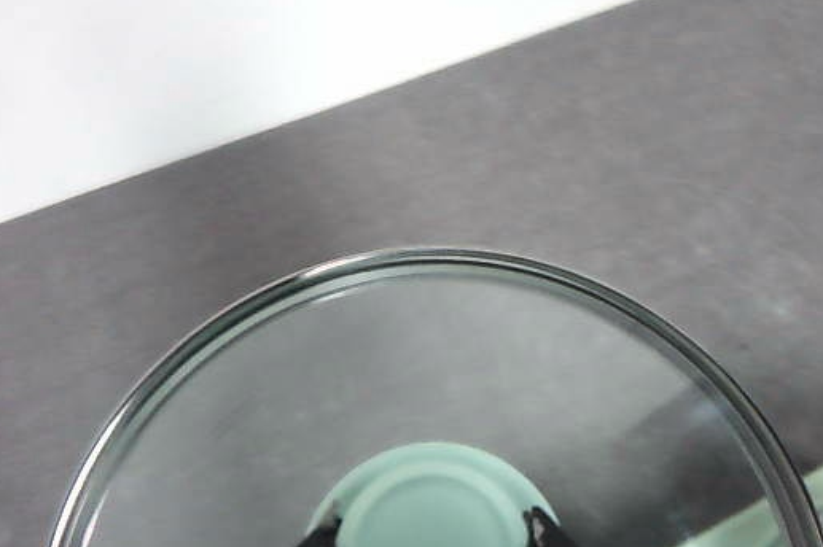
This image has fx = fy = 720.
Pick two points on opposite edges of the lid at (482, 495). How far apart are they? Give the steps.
True size ≈ 15.8 cm
Edges: (70, 495), (804, 495)
Size in pixels = 804 − 70 = 734 px
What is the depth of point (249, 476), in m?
0.368
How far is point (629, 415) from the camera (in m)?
0.418
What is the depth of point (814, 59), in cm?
55.8
